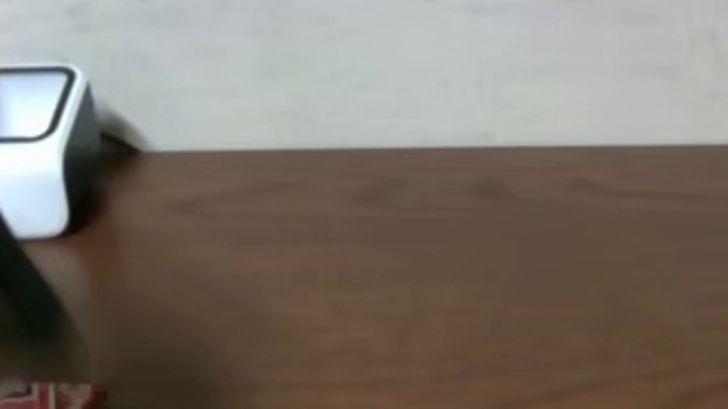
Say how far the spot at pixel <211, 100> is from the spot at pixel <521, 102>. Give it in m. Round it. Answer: 0.25 m
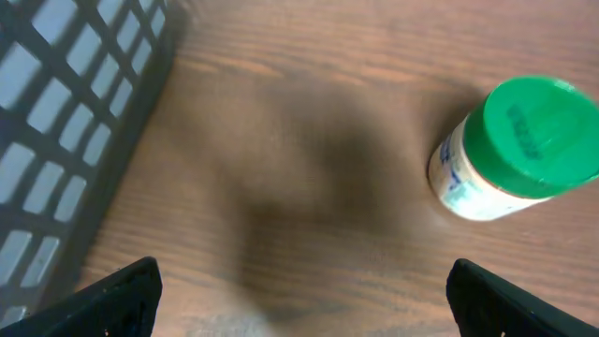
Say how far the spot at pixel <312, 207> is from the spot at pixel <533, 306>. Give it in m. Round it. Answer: 0.17 m
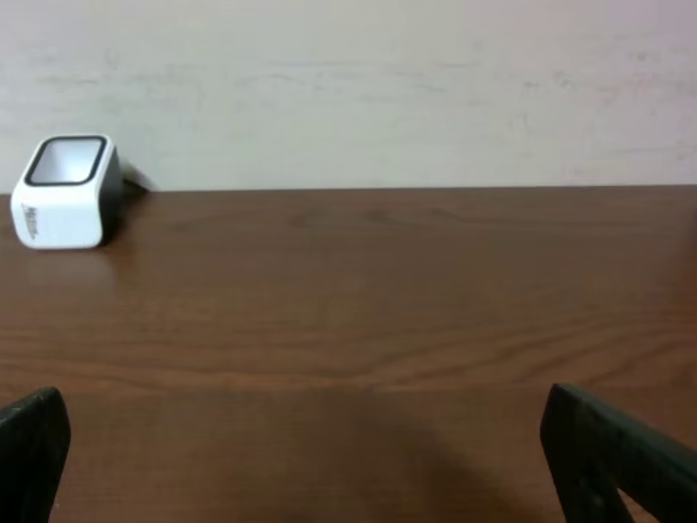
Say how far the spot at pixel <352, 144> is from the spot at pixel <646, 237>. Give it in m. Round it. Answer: 0.33 m
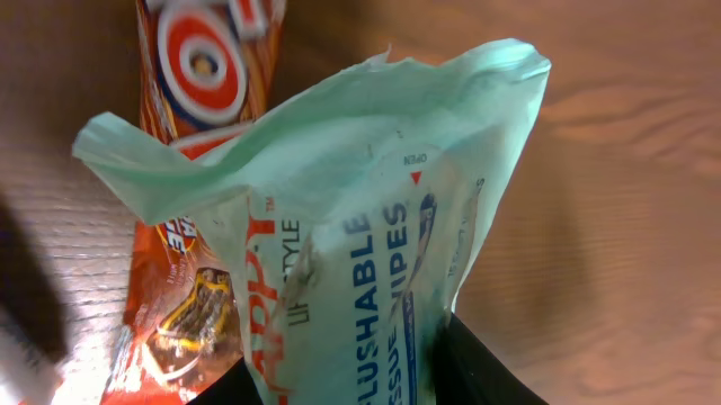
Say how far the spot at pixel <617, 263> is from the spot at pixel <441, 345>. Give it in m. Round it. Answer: 0.30 m
